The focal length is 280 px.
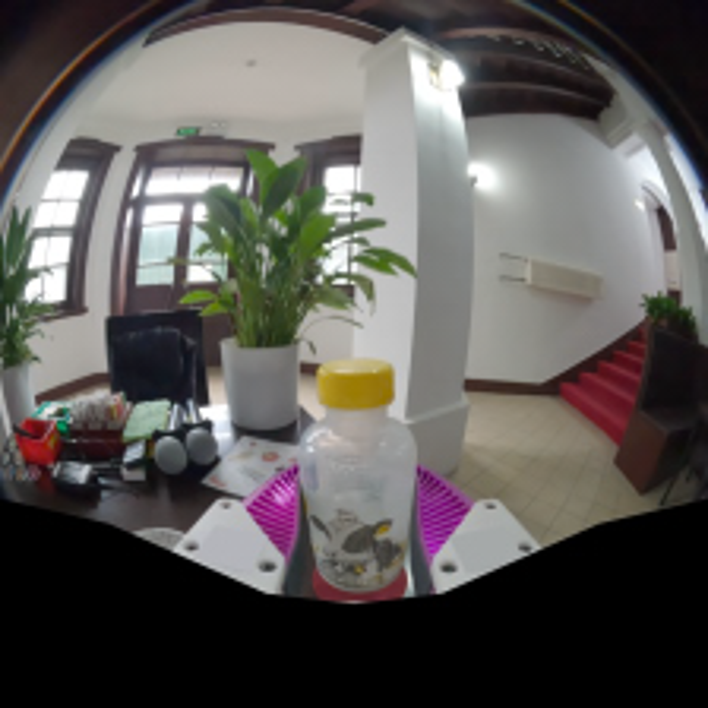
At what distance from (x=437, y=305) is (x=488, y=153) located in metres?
3.384

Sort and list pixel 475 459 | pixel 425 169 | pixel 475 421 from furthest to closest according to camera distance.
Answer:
1. pixel 475 421
2. pixel 475 459
3. pixel 425 169

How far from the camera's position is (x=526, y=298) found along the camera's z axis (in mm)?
3181

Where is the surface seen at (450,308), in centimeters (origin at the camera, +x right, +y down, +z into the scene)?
(56.2, -26.5, 154.3)

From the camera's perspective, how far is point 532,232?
297.0cm

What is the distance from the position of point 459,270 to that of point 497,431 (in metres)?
1.701

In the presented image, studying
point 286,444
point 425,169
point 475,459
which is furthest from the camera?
point 475,459

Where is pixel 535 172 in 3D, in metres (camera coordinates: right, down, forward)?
(2.714, -2.712, 2.727)

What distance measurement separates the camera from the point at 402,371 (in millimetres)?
1471

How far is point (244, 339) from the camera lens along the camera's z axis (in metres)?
0.576

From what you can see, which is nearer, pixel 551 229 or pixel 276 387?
pixel 276 387

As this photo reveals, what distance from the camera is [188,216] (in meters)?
2.923

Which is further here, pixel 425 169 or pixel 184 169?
pixel 184 169

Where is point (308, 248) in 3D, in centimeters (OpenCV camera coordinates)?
(-9.9, -22.4, 55.5)

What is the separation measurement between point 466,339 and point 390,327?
555mm

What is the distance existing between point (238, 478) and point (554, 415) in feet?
11.507

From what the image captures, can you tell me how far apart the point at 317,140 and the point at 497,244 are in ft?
9.549

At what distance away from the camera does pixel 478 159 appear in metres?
2.949

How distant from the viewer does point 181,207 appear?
282.9 cm

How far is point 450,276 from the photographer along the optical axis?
1.504 m

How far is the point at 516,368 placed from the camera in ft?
11.101

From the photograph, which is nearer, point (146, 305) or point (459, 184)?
point (459, 184)

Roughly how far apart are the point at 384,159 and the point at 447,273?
819 millimetres
